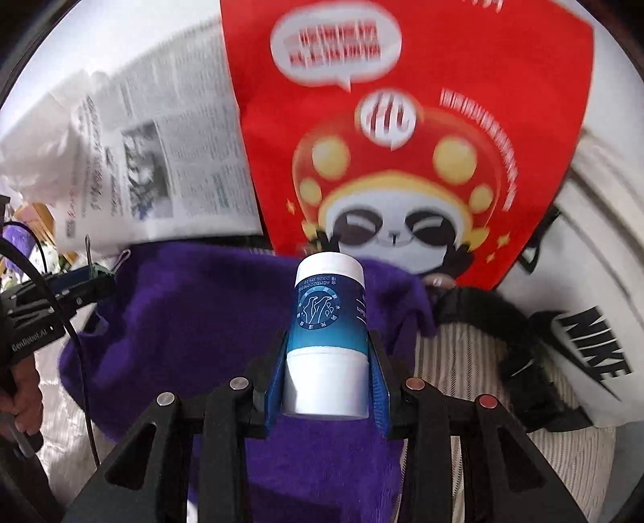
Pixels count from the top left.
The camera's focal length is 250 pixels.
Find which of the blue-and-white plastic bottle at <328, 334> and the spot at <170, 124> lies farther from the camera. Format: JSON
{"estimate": "spot at <170, 124>"}
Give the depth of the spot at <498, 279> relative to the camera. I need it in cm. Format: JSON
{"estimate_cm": 19.0}
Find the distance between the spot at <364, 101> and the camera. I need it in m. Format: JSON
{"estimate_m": 0.115}
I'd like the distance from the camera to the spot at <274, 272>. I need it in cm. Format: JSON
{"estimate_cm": 21.5}
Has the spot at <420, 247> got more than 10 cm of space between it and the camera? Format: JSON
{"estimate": true}
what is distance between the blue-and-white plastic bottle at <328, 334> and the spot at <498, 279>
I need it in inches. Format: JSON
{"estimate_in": 7.3}
